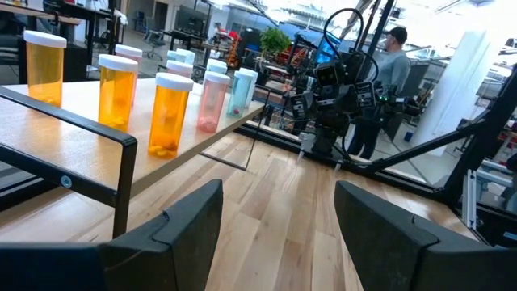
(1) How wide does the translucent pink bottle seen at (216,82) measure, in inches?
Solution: 0.9
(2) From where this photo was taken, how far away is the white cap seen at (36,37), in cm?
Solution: 19.6
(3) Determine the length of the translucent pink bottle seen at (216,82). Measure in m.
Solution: 0.063
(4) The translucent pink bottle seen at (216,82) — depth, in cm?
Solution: 25.8
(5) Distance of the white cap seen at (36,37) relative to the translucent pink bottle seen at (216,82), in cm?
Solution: 14.1
